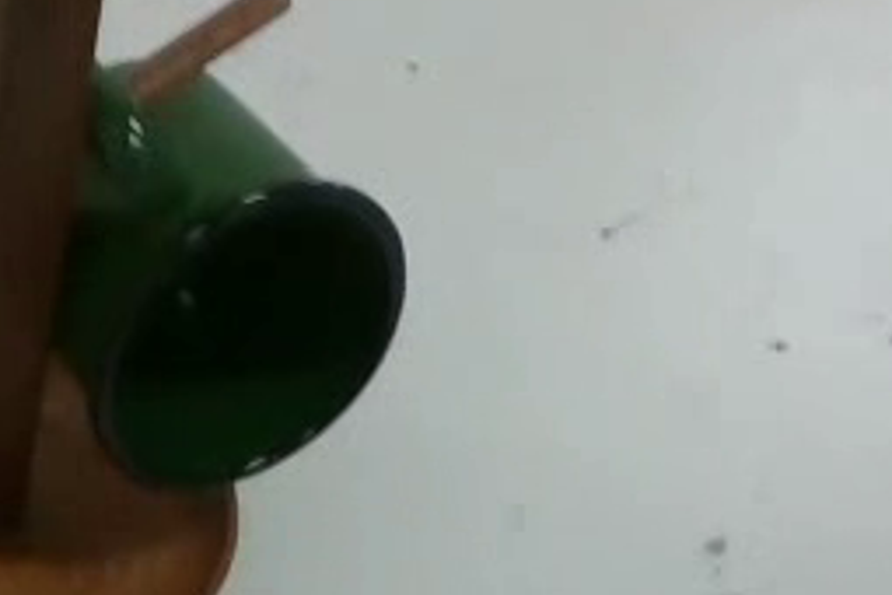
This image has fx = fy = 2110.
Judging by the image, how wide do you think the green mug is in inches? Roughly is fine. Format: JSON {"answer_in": 3}
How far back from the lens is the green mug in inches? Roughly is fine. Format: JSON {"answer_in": 20}
